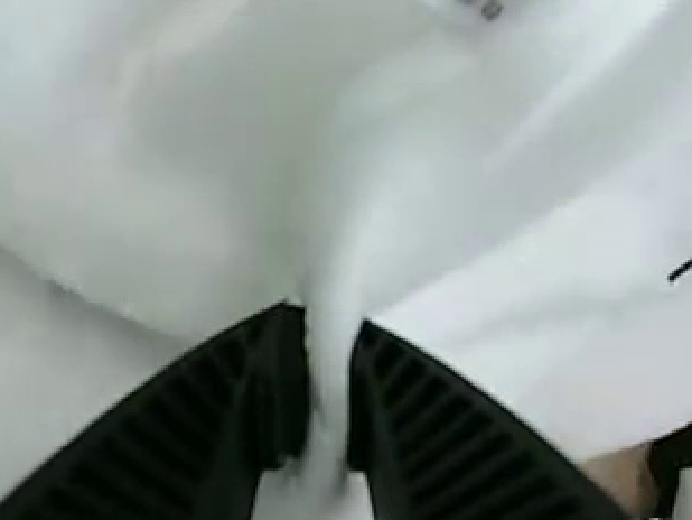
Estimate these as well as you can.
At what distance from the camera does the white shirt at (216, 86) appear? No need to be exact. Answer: About 0.16 m.
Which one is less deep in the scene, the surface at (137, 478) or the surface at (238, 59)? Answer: The surface at (137, 478).
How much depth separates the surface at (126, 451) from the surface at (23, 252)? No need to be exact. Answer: About 0.07 m.
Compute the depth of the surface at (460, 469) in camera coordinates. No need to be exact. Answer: About 0.10 m.
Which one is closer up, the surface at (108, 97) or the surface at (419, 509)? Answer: The surface at (419, 509).
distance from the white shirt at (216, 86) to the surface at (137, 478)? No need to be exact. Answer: About 0.07 m.
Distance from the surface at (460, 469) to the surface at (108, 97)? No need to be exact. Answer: About 0.09 m.
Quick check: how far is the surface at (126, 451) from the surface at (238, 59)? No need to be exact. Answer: About 0.07 m.
